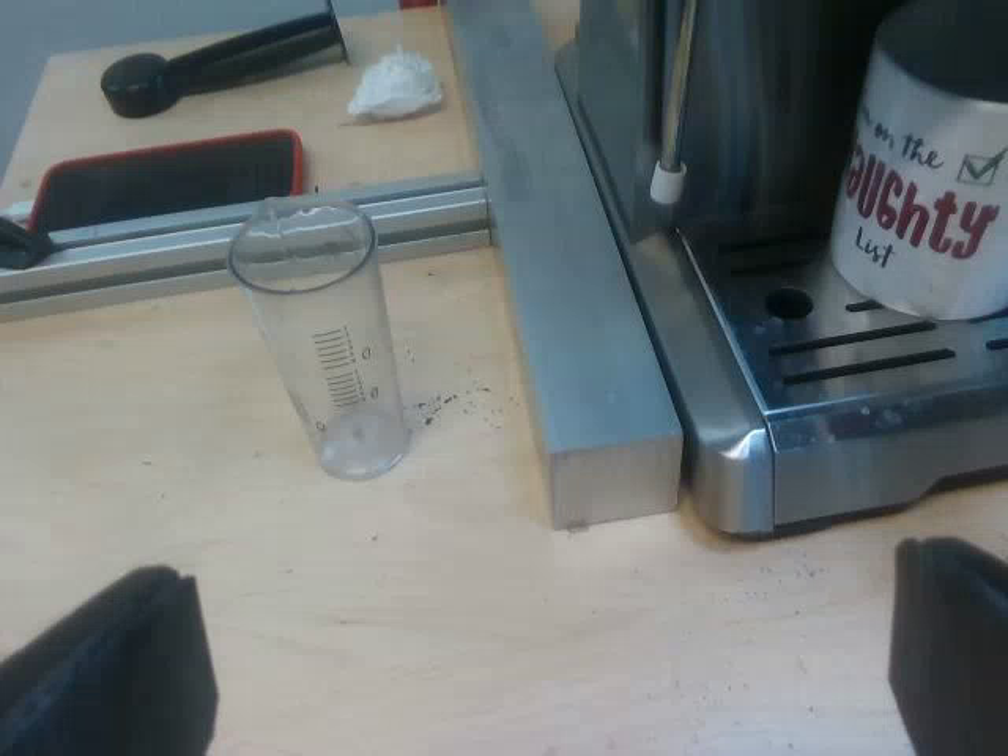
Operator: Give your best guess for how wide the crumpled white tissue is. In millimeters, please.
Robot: 52 mm
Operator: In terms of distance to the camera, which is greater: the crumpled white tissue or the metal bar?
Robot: The crumpled white tissue
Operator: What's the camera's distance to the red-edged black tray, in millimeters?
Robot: 530 mm
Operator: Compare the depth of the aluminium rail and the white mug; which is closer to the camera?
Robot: The white mug
